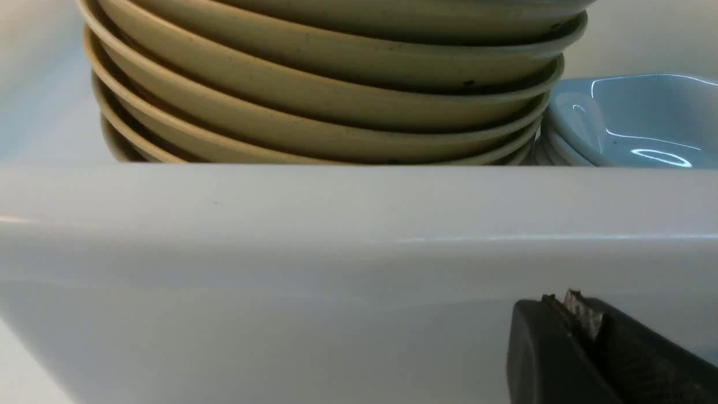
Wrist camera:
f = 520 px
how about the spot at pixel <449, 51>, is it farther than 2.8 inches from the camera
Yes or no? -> yes
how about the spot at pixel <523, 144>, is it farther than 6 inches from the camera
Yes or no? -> yes
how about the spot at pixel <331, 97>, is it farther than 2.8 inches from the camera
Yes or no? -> yes
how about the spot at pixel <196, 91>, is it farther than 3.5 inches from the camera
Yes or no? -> yes
